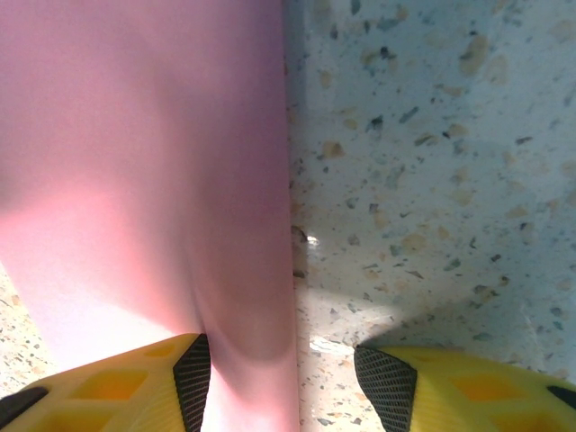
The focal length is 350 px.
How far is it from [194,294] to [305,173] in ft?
0.140

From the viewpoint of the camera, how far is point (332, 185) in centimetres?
6.7

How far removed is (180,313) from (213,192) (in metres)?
0.040

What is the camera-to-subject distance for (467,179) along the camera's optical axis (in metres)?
0.061

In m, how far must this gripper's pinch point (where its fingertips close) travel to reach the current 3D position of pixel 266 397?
0.017

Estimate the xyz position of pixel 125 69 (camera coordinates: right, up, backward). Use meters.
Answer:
(-0.030, 0.027, -0.063)

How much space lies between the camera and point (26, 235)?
9.2 centimetres

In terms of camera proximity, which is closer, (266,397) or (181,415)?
(181,415)

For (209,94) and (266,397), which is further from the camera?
(266,397)

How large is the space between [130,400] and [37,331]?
8.0cm

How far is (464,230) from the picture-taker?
65 millimetres

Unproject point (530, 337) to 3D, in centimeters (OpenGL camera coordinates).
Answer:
(5.1, -2.5, -7.4)

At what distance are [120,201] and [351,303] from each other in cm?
5.7

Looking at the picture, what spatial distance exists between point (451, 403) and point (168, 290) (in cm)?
6.6

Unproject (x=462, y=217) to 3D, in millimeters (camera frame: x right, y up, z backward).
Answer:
(32, 0, -64)

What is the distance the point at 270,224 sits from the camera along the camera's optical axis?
7.2 centimetres

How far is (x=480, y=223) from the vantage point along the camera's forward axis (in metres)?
0.064

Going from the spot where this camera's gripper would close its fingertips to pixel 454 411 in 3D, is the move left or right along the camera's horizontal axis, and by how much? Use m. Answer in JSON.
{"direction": "right", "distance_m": 0.025}

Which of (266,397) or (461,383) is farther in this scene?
(266,397)

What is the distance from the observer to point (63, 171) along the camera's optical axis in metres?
0.078

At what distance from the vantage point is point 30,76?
0.224 feet

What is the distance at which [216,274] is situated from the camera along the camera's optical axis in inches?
3.17

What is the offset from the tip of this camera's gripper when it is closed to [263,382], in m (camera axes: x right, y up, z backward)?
(-0.008, -0.009, -0.002)

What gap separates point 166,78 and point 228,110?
0.041 ft
